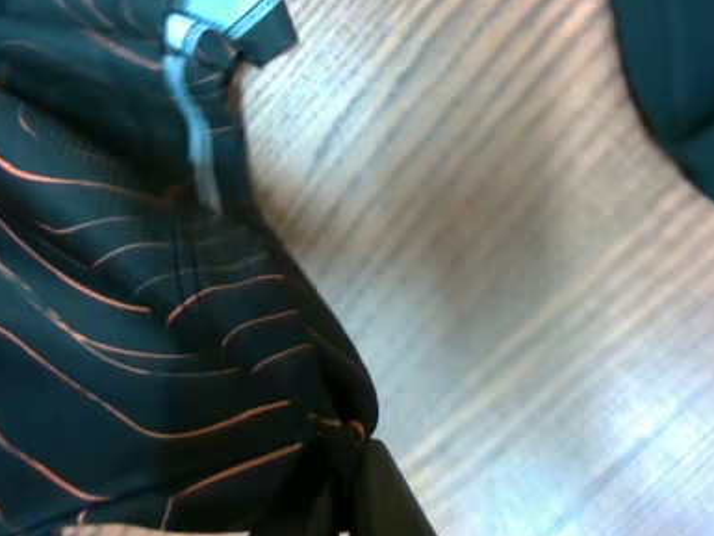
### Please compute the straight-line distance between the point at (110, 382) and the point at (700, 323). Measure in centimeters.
roughly 25.3 cm

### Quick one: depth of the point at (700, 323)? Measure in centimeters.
Roughly 25.3 cm.

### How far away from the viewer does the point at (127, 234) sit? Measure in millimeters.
The depth is 243 mm.

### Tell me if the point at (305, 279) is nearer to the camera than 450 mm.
Yes.

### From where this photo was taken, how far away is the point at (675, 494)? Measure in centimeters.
I'd say 26.8 cm.

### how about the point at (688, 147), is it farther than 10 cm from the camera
Yes.

